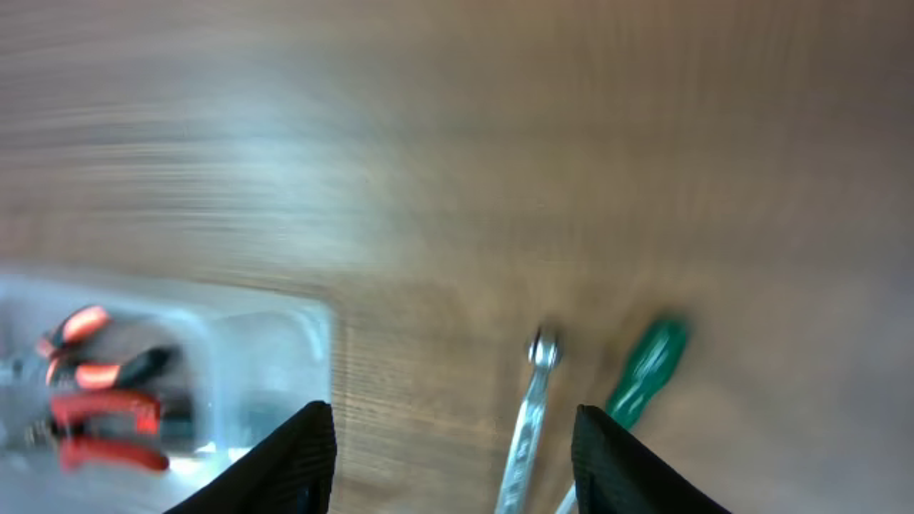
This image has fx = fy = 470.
**Question:** How much space is there between your fingertips and the screwdriver at pixel (654, 356) in inches? Answer in a sentence.
**Answer:** Measured at the fingertips, my distance to the screwdriver at pixel (654, 356) is 5in.

